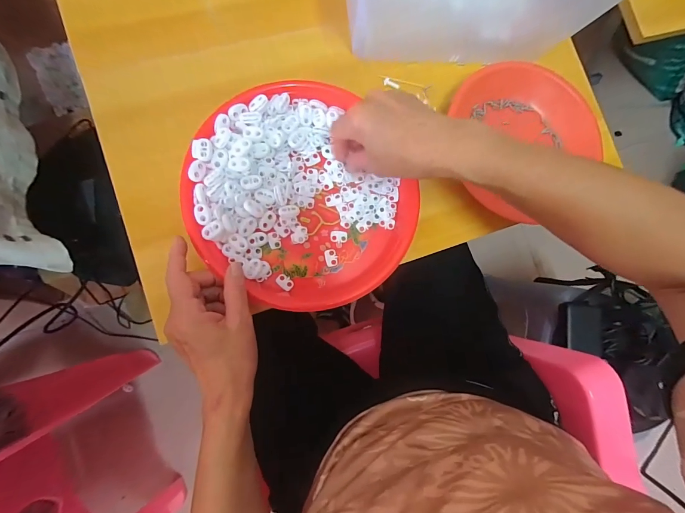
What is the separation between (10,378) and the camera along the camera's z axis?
0.762m

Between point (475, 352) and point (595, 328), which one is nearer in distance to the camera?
point (475, 352)

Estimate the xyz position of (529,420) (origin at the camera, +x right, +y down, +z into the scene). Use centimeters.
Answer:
(19.0, 16.8, 34.1)

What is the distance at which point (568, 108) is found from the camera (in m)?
0.409

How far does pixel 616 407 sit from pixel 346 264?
1.136 ft

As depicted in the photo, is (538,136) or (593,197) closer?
(593,197)

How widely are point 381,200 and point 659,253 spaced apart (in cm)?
23.6

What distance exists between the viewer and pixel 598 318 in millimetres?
605

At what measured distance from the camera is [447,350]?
0.487 m

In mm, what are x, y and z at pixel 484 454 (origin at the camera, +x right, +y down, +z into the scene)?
(104, 147, 247)

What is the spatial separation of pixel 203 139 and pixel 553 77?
0.407 metres

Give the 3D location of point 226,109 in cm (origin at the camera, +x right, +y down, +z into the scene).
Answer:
(-11.9, -14.9, 33.7)

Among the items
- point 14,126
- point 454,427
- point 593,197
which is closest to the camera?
point 593,197

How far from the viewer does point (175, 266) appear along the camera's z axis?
0.294 meters

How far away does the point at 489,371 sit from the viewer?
453mm

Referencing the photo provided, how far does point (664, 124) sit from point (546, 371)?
3.540 ft

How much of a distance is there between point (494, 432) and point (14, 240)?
1.684 feet

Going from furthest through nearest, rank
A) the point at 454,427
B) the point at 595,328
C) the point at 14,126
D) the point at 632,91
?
the point at 632,91
the point at 595,328
the point at 14,126
the point at 454,427

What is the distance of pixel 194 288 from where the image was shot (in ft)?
0.985

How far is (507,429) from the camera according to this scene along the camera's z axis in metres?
0.312

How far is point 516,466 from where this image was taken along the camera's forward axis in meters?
0.228

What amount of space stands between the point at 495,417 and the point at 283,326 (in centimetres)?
46.0

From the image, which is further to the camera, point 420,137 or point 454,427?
point 454,427
